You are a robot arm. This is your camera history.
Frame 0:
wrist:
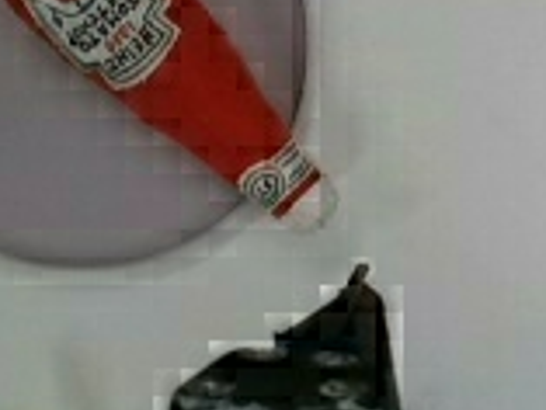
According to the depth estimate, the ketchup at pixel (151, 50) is 53 cm from the camera.
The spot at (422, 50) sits 57 cm from the camera.
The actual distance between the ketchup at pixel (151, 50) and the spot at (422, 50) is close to 14 cm.
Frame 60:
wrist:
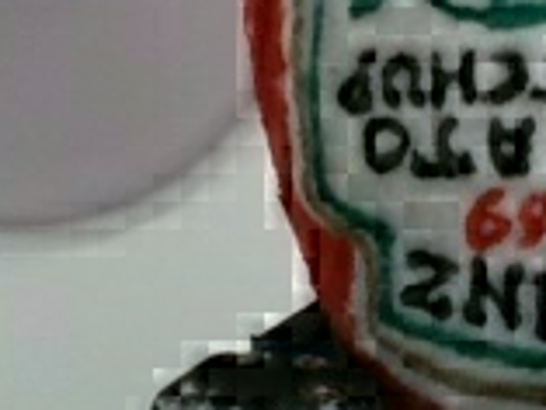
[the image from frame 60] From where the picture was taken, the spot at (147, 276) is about 45 cm away.
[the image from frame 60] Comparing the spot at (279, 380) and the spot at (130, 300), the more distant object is the spot at (130, 300).
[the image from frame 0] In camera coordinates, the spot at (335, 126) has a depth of 57 cm.
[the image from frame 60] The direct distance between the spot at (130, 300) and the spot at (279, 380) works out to 32 cm.
